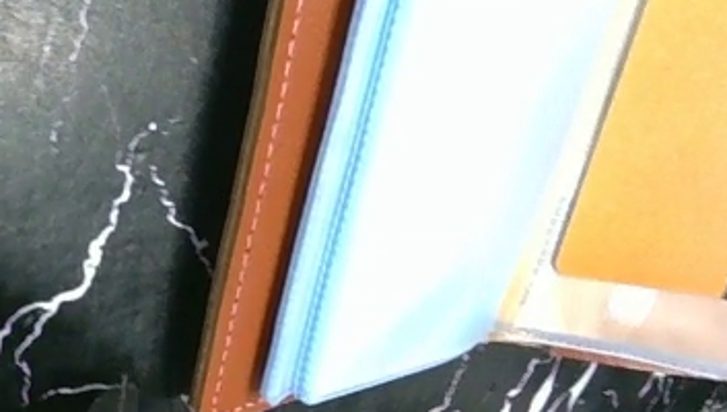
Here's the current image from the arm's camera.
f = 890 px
Q1. distance camera pixel column 202, row 101
A1. 0.131 metres

Q2. which is deeper pixel column 686, row 293 or pixel column 569, row 363
A2. Pixel column 569, row 363

Q3. Which is nearer to us in this shot, pixel column 431, row 33 or pixel column 56, row 106?
A3. Pixel column 56, row 106

Q4. How far does pixel column 297, row 159 lie from the point of view of this shot?
A4. 0.141 metres

Q5. Pixel column 204, row 291 is how far from the camera?
A5. 0.147 metres

